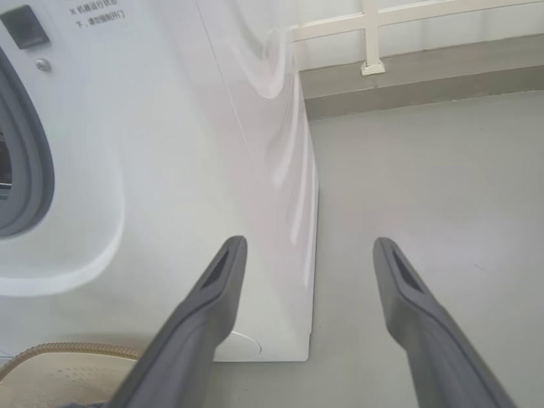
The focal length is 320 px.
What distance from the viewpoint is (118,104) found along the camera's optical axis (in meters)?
0.194

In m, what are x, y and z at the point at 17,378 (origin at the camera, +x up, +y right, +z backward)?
(-0.218, -0.316, -0.416)

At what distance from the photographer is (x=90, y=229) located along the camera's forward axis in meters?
0.312

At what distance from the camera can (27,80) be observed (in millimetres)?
213

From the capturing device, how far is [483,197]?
0.583m

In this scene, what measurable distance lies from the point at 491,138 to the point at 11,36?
853 mm

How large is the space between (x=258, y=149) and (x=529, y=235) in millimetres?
498

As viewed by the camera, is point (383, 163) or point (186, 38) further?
point (383, 163)

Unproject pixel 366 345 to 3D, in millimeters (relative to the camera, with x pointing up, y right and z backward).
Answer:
(-198, 132, -442)

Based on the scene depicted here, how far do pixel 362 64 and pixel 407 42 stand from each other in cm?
16.7

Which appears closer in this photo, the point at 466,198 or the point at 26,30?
the point at 26,30

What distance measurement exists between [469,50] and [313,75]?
0.486 meters

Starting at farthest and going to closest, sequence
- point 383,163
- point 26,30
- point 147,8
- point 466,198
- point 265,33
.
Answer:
point 383,163 > point 466,198 > point 265,33 > point 26,30 > point 147,8

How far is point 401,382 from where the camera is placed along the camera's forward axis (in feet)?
1.296

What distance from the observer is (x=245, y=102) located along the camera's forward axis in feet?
0.857

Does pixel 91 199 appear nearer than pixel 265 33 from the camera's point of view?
Yes

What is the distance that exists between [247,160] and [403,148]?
61.8 cm

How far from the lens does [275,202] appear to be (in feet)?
1.082

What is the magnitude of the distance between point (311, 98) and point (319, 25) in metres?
0.193

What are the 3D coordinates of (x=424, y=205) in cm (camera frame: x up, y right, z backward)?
(-0.3, 30.1, -60.8)

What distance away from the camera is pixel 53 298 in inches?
14.80

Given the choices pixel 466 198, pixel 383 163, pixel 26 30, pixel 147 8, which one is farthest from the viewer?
pixel 383 163

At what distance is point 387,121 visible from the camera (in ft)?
2.848
